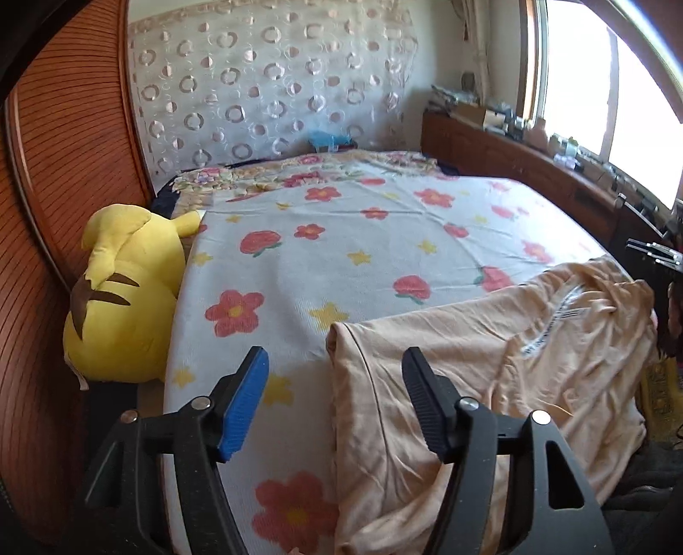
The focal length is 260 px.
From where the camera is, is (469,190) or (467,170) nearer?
(469,190)

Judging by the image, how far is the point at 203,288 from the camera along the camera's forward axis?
23.3cm

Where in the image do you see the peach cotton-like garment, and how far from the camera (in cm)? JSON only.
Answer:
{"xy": [491, 376], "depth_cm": 15.2}

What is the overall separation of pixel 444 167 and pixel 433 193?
110.8 centimetres

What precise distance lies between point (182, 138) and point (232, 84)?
0.541 m

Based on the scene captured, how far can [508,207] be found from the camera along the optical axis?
352mm

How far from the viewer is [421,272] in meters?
0.241

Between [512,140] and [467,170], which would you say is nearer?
[512,140]

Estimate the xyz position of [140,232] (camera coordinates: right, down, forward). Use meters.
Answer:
(-0.372, -0.102, 0.395)

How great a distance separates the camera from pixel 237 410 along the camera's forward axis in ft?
0.252

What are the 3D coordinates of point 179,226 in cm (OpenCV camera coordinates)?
(-35.6, -13.8, 52.0)

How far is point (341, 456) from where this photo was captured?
0.378 ft

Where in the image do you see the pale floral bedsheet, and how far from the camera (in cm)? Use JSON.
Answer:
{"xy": [342, 239], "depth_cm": 28.5}

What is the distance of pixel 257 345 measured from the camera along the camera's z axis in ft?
0.619

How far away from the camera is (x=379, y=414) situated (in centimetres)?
13.3

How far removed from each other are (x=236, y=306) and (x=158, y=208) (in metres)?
0.904

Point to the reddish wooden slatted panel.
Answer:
[64,171]

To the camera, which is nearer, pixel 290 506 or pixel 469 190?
pixel 290 506

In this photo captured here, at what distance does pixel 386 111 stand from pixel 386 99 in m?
0.107

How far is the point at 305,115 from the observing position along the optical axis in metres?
1.677

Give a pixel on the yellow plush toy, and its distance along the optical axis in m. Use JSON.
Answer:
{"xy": [124, 299], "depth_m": 0.324}
